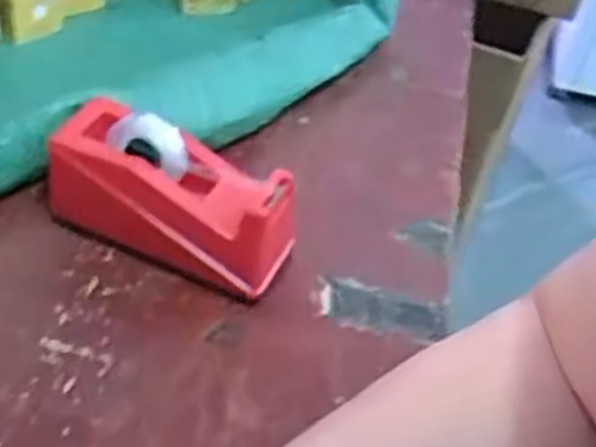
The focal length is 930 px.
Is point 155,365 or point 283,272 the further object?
point 283,272

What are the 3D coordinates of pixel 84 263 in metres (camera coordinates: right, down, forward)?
(-0.129, 0.024, 0.551)

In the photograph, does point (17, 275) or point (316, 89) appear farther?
point (316, 89)

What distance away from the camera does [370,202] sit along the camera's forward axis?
0.62 m

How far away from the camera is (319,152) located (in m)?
0.65

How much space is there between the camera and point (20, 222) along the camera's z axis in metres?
0.57

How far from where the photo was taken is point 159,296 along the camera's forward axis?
0.54 metres

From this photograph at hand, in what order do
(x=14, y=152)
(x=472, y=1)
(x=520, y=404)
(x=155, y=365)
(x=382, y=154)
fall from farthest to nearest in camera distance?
1. (x=472, y=1)
2. (x=382, y=154)
3. (x=14, y=152)
4. (x=155, y=365)
5. (x=520, y=404)

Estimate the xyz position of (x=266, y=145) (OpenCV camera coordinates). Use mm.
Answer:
(-22, -54, 645)

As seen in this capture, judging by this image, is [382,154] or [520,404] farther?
[382,154]

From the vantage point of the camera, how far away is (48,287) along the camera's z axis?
53.2 cm

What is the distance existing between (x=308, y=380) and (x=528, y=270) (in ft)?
3.62

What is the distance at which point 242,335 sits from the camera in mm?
530

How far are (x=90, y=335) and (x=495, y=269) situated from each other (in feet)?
3.67

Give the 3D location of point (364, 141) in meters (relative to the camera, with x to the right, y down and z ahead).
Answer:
(0.046, -0.059, 0.670)

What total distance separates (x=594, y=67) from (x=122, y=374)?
4.511ft

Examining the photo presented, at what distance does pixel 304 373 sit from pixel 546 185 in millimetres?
1199

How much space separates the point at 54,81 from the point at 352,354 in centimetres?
32.6

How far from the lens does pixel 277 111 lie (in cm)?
66.3

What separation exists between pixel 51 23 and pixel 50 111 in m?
0.19

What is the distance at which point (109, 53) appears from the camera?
0.74 m

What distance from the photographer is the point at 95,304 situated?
1.734 feet

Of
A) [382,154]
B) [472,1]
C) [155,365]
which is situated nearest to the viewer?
[155,365]
